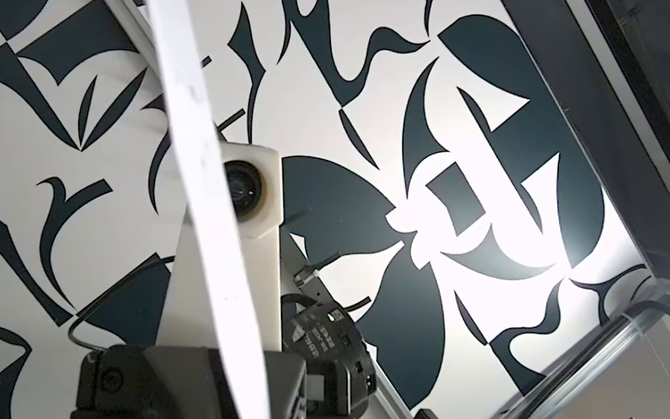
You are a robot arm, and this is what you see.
What depth does the camera see pixel (460, 316) at?
(A) 84.1 cm (B) 50.2 cm

(A)

Pixel (53, 195): more than 140 cm from the lens or not?
(A) Yes (B) No

(B)

dist pixel (295, 122) to pixel (110, 296)?
(A) 21.7 cm (B) 8.3 cm (C) 13.5 cm (D) 35.1 cm

(D)

Depth estimate for pixel (373, 285), please.
(A) 20.5 cm (B) 40.4 cm (C) 79.4 cm

(C)

Tell me the distance between pixel (445, 19) and pixel (31, 217).
(A) 42.9 cm (B) 65.6 cm

(B)

Determine whether pixel (110, 296) or pixel (445, 19) is closer to the camera.
(A) pixel (445, 19) (B) pixel (110, 296)

(B)

Check whether the distance from the camera to pixel (31, 217) exceeds 90 cm.
(A) Yes (B) No

(B)

What is the distance between the camera and pixel (295, 122)?
(A) 263.0 cm (B) 74.6 cm (C) 140.0 cm (D) 493.9 cm

(B)

